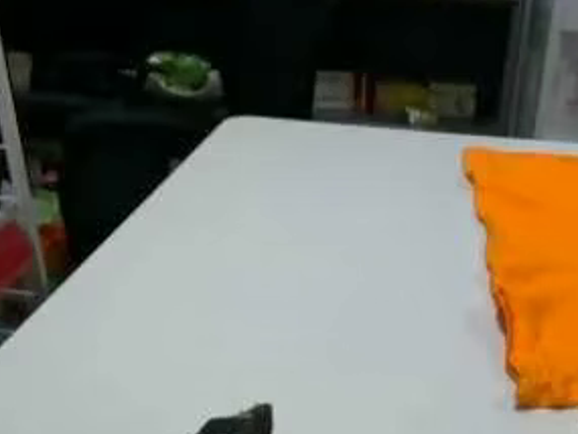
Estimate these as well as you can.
In three-dimensional space, how far apart are the point at (211,203) and the point at (503,272)?
Answer:
27.4 centimeters.
In three-dimensional space, how far apart are the point at (386,272) and the point at (392,426)?
Answer:
17.1 centimeters.
In three-dimensional space, how far apart are the point at (74,185) and the point at (550,201)?
Answer:
100.1 centimeters.
What is the depth value of the point at (74,185)?
Answer:
136.8 centimeters.
